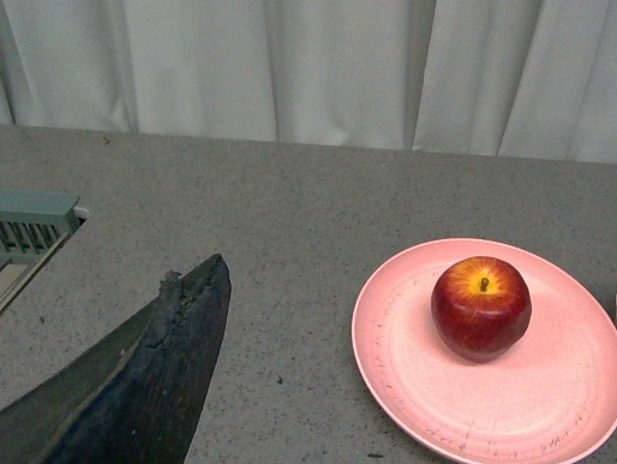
How far must the arm move sideways so the gripper is aligned with the plate at (546, 403) (centimeters)?
right by 12.1
If you want to line up with the apple, is it a left or a right move?
right
What is the forward (approach-axis) distance from the jaw tips to the plate at (546, 403) (centimeters)? Number only.
15.7
Along the approach direction, how far must the gripper still advance to reach the apple (centimeters)? Number only.
20.0
